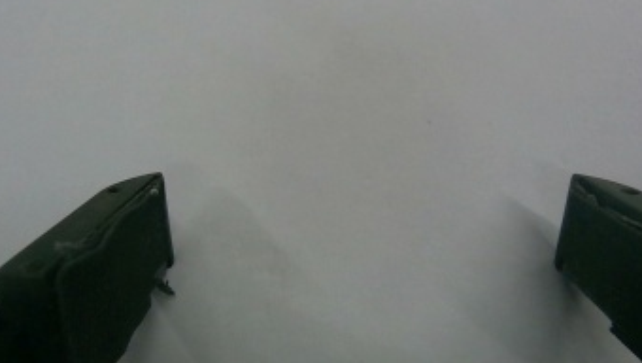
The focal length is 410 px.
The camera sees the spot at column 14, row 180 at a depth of 107 mm.
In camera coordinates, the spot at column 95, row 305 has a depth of 63 mm.
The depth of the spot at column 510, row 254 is 97 mm.
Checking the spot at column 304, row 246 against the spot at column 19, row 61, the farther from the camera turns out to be the spot at column 19, row 61.
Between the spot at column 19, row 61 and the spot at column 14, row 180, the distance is 41 mm.
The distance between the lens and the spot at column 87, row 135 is 112 mm.
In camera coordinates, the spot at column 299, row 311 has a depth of 92 mm.
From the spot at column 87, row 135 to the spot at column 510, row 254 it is 114 mm.
